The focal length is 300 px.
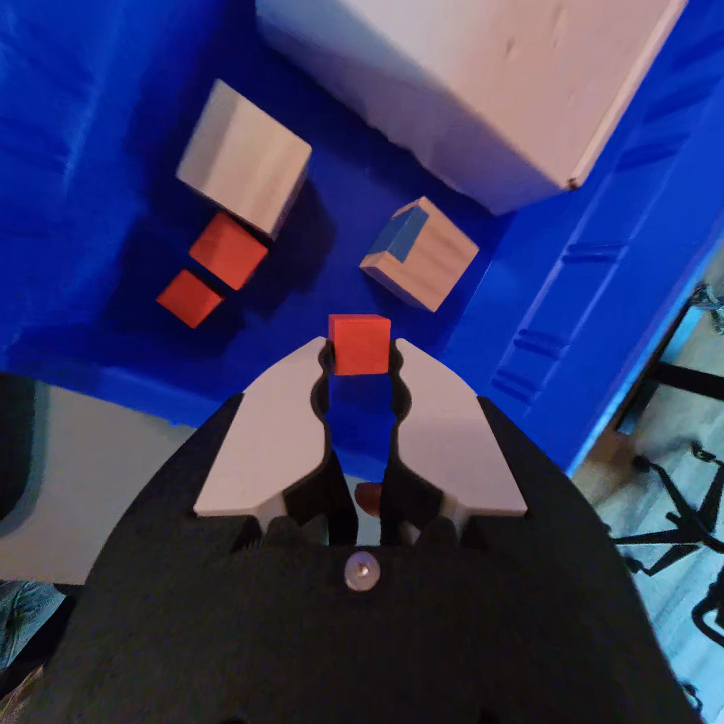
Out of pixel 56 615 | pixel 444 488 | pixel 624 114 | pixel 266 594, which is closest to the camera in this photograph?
pixel 266 594

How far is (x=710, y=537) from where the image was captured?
4.072 ft

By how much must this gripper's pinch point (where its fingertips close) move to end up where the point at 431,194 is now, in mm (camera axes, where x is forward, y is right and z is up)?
(32, 41, 89)

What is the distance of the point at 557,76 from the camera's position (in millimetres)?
124

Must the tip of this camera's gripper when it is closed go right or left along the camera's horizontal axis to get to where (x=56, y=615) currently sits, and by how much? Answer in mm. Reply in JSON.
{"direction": "left", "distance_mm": 270}

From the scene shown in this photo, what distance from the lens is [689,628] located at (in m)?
1.92

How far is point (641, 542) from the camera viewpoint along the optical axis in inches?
53.53

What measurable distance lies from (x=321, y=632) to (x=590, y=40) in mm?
211

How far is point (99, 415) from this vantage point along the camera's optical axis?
6.70 inches

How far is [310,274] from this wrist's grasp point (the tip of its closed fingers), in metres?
0.06

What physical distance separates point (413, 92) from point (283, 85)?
67mm

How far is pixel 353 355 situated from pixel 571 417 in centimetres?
9.2

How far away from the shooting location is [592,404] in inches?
4.63

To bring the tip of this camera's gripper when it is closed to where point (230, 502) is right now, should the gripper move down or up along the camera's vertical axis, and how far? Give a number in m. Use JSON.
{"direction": "down", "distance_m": 0.038}

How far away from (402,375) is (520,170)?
0.12 meters

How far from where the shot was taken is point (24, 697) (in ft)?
0.72

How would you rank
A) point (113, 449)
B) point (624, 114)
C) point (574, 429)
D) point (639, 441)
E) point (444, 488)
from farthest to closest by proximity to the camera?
point (639, 441)
point (113, 449)
point (624, 114)
point (574, 429)
point (444, 488)

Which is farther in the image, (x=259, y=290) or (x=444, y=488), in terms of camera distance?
(x=259, y=290)

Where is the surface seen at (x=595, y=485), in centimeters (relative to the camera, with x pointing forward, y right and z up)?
(132.5, 101.9, -53.9)

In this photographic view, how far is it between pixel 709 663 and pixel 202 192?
3.81 m

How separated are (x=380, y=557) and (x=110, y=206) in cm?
16.4

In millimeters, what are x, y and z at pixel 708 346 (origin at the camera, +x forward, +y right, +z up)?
(1281, 1462, 66)

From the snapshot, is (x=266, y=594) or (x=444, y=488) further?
(x=444, y=488)

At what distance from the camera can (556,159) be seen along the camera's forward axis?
5.26 inches

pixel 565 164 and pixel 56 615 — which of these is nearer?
pixel 565 164

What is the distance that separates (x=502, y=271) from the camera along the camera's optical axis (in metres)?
0.18

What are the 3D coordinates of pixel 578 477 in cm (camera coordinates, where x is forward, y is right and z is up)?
(127.8, 91.2, -48.6)
